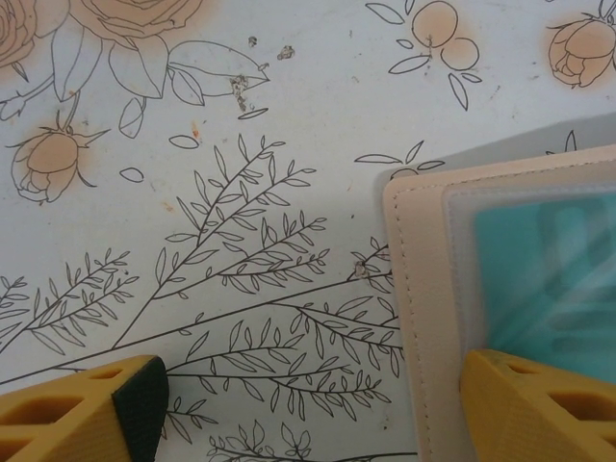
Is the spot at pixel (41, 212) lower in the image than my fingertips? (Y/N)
N.
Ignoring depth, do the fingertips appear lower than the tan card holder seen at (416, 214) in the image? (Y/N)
Y.
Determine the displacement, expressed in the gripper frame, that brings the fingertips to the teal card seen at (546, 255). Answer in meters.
0.056 m right, 0.028 m up, 0.010 m forward.
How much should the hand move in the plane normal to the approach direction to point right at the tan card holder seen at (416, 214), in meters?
0.026 m right, 0.034 m up.
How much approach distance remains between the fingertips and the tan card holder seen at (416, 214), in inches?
0.8 in.
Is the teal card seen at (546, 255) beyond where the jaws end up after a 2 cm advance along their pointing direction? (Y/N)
N.
